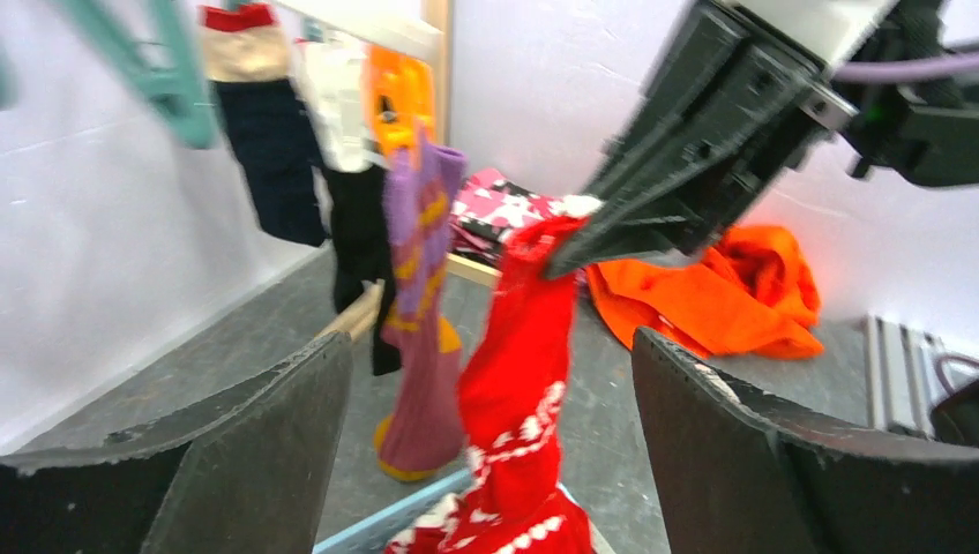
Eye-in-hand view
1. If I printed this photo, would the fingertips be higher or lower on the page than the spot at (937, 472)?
higher
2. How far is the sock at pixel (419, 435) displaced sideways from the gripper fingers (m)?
0.063 metres to the left
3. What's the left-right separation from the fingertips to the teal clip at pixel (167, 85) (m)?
0.109 metres to the left
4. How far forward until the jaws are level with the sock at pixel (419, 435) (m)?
0.085 metres
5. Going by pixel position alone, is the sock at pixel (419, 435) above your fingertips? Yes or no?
no
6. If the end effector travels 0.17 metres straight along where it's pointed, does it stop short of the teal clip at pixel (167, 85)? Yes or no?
no
